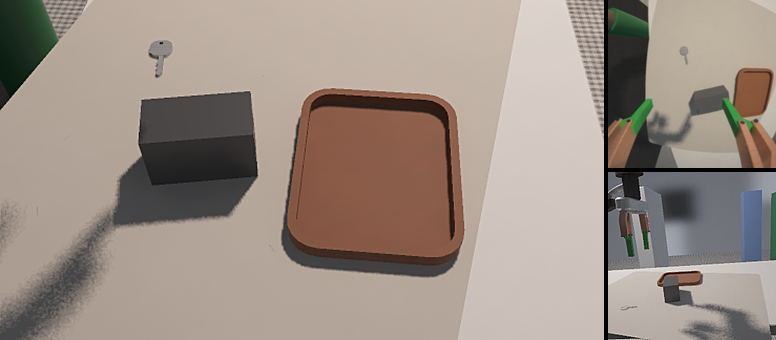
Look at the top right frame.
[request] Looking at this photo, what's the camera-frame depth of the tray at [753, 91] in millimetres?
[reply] 297 mm
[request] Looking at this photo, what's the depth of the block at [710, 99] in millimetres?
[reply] 255 mm
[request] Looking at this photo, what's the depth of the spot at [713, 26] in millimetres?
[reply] 246 mm
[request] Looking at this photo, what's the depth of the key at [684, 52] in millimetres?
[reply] 269 mm
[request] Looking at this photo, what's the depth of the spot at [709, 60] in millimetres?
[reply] 277 mm
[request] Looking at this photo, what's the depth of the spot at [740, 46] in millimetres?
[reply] 260 mm
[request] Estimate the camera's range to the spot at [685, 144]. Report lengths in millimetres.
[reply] 384 mm
